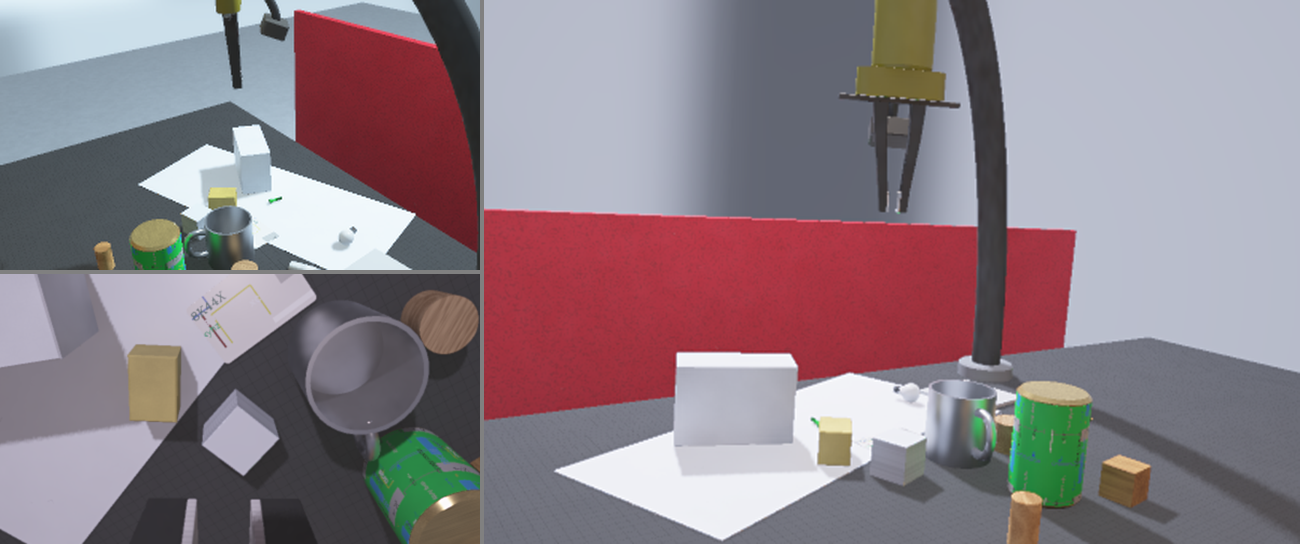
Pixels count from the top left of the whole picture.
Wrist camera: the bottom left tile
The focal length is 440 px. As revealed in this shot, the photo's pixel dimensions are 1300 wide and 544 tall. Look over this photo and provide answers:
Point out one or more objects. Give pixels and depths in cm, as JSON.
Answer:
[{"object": "cylinder", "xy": [441, 320], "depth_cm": 31.9}, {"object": "can", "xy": [441, 508], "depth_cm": 28.6}, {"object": "cube", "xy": [239, 433], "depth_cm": 33.5}, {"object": "block", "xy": [154, 383], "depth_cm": 32.1}, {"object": "card", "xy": [251, 301], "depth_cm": 34.0}, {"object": "mug", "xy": [358, 369], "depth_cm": 36.1}]

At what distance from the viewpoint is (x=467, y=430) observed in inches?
15.32

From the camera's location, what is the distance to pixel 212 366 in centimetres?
35.7

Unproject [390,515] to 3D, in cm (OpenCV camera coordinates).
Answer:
(11.1, 7.9, 33.2)

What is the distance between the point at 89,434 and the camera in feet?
1.223

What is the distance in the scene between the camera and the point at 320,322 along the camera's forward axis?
0.305 metres

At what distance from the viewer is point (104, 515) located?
0.402 metres

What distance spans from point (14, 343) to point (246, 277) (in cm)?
16.8

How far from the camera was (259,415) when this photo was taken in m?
0.353

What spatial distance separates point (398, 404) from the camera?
12.08 inches

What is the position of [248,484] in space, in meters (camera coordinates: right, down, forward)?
(0.008, 0.068, 0.399)

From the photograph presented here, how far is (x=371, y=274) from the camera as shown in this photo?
0.340 m
